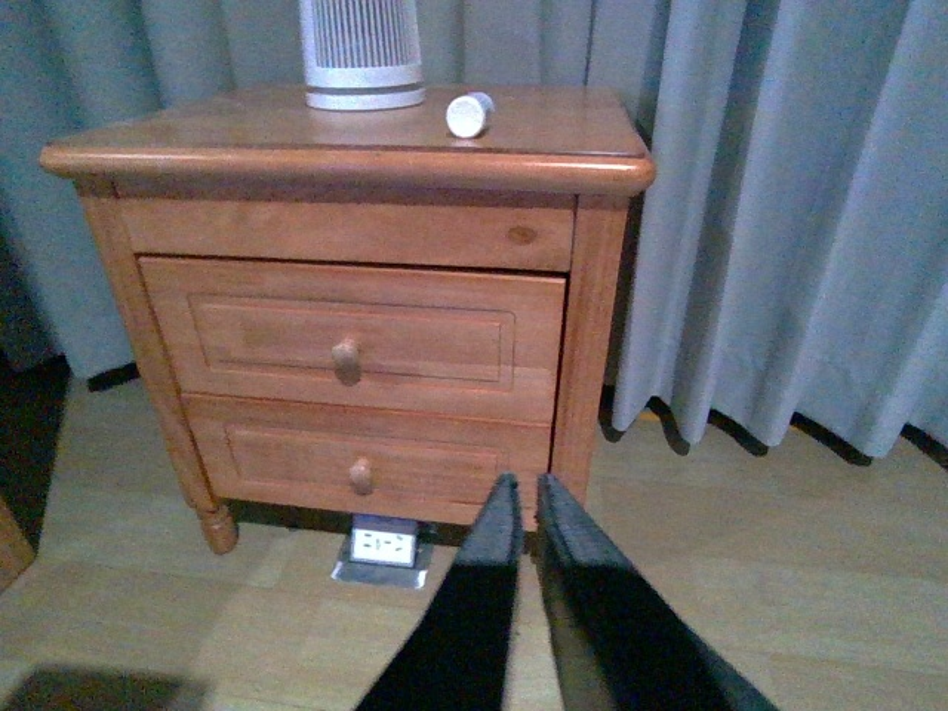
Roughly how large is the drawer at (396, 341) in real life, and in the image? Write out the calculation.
Physical span ≈ 37.9 cm
Opposite edges: (161, 329), (557, 350)
Span in pixels = √((557 - 161)² + (350 - 329)²) = 397 px
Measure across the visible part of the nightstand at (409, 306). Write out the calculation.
Physical span ≈ 45.9 cm
Opposite edges: (127, 328), (613, 291)
Span in pixels = √((613 - 127)² + (328 - 291)²) = 487 px
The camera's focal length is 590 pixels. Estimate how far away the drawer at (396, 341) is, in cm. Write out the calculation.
Depth = focal length · physical span / span in pixels = 590 · 37.9 / 397 = 56.3 cm
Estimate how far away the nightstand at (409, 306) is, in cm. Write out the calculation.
Depth = focal length · physical span / span in pixels = 590 · 45.9 / 487 = 55.6 cm
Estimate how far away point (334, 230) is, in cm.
48.5
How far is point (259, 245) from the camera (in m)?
0.504
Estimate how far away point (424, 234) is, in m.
0.475
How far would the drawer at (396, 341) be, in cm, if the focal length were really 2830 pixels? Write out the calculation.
Depth = focal length · physical span / span in pixels = 2830 · 37.9 / 397 = 270.2 cm
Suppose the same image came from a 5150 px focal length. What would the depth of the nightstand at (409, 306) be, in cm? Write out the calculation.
Depth = focal length · physical span / span in pixels = 5150 · 45.9 / 487 = 485.4 cm
